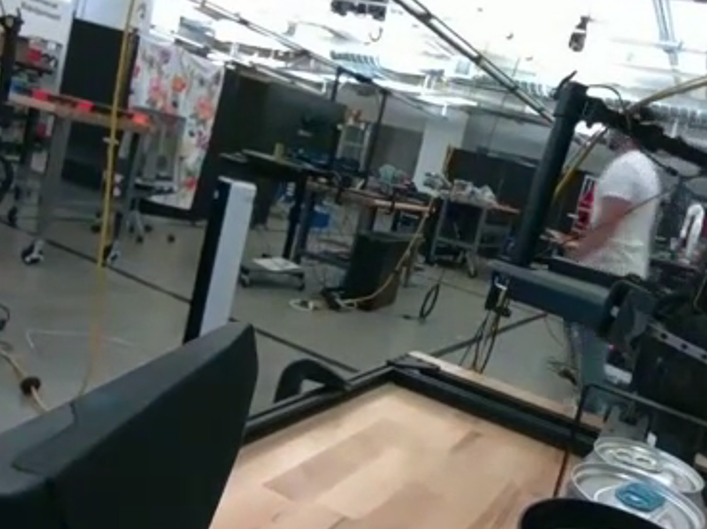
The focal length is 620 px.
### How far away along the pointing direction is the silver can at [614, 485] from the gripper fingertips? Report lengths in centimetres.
10.4

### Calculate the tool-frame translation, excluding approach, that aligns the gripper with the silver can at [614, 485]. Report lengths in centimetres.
6.3 right, then 12.1 down

